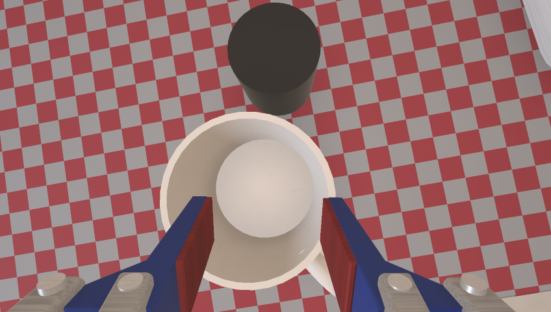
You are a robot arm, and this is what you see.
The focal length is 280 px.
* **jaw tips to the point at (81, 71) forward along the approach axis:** 14.1 centimeters.
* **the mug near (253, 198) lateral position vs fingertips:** 1.1 centimeters to the left.
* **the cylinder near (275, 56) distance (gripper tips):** 9.1 centimeters.
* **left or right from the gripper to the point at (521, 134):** Right.
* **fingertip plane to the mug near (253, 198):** 9.5 centimeters.
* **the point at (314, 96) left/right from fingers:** 3.4 centimeters to the right.
